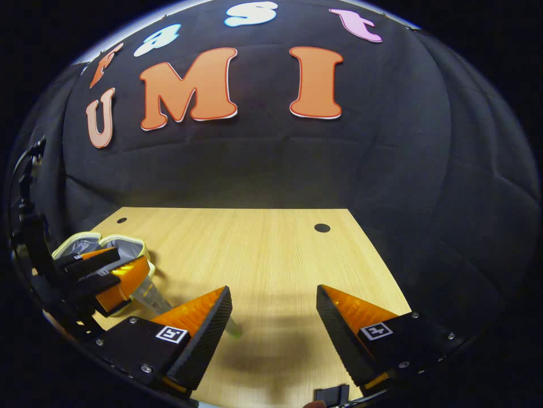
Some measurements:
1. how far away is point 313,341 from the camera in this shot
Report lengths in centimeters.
22.4 cm
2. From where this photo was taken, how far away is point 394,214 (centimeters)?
65.8 cm
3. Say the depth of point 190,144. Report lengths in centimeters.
52.0 cm
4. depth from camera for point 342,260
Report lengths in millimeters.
423 mm
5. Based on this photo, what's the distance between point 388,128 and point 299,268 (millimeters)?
570 mm
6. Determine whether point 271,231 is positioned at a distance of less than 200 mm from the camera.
nope
